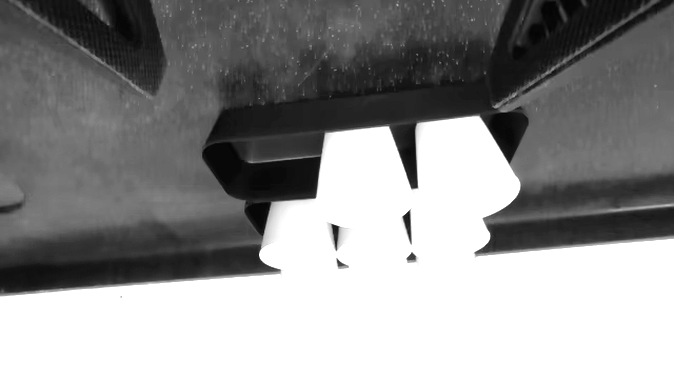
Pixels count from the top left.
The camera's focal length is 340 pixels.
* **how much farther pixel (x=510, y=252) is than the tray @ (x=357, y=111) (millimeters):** 193
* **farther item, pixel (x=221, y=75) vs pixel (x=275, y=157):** pixel (x=275, y=157)
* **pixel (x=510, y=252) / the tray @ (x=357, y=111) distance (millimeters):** 325
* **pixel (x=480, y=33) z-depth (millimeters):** 245
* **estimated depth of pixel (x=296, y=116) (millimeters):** 276
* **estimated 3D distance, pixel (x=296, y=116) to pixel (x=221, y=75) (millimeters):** 65
